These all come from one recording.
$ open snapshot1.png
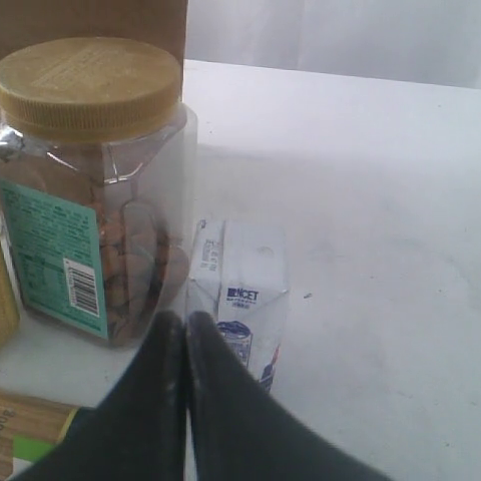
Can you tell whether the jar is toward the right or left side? left
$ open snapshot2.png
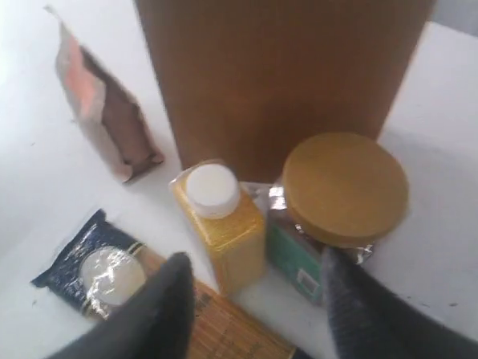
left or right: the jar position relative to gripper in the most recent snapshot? right
